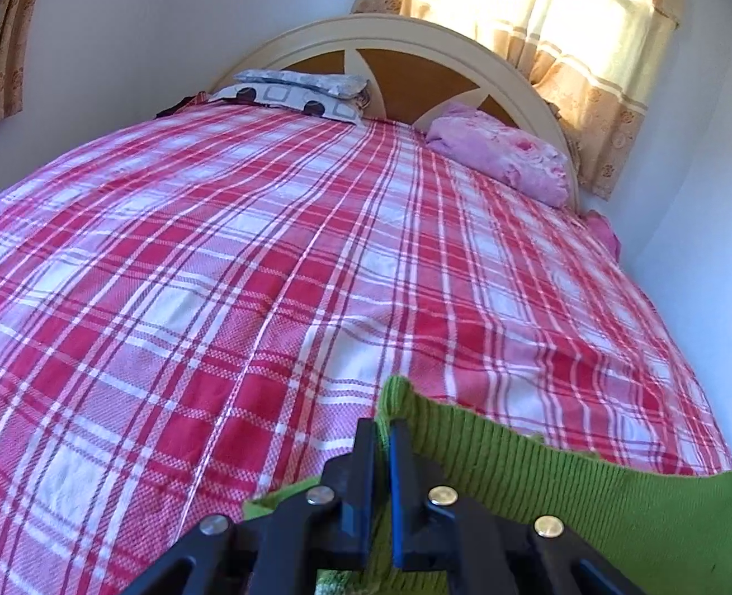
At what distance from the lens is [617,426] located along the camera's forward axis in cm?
28.2

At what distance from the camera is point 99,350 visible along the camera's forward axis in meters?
0.200

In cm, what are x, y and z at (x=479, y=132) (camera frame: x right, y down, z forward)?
(40.2, -61.7, 110.9)

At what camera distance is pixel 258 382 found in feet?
0.735

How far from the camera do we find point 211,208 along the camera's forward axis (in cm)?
39.5

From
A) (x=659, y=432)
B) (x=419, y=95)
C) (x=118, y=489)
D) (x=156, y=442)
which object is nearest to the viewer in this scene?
(x=118, y=489)

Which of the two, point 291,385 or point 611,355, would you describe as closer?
point 291,385

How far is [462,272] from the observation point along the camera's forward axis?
17.24 inches

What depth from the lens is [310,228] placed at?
415mm

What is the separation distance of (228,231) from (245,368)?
195mm

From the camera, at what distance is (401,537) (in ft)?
0.184

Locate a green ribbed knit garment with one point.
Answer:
(605, 508)

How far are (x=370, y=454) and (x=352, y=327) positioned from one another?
8.19 inches

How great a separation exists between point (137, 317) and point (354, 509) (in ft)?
0.830

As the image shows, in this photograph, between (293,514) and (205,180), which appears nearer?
(293,514)

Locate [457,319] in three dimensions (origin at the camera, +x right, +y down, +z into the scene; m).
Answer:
(0.092, 0.021, 0.338)

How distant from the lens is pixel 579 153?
1.362m

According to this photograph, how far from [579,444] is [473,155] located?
1.047m
